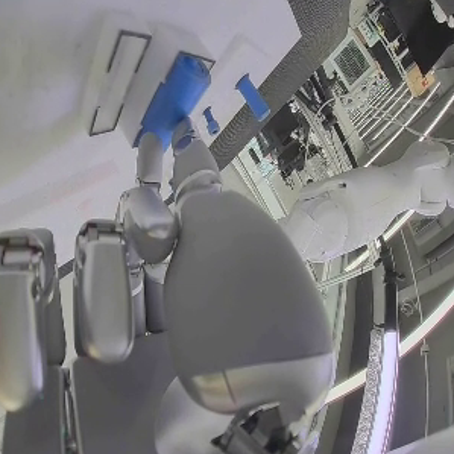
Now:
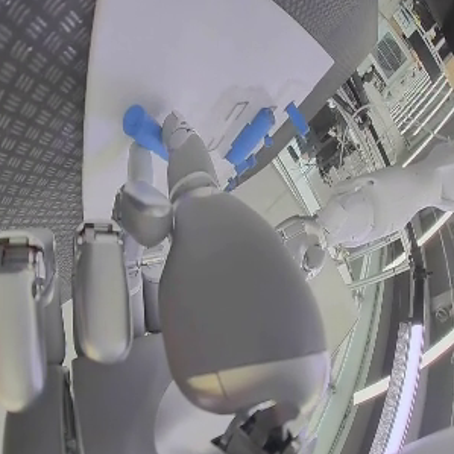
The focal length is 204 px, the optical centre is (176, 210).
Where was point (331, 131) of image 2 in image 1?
[293, 134]
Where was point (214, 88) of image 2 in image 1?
[75, 8]
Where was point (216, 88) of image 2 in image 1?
[79, 8]
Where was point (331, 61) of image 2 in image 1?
[298, 35]
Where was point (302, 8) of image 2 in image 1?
out of view
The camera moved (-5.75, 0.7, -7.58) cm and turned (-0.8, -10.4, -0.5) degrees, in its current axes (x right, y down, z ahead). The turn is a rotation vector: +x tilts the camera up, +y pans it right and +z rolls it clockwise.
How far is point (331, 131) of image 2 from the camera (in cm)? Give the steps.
Match in image 1: (293, 134)
Lens distortion: too large to triangulate
Estimated depth ≈ 147.1 cm
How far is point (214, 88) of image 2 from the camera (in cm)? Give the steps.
Match in image 1: (75, 8)
Lens distortion: too large to triangulate
Estimated depth ≈ 14.2 cm
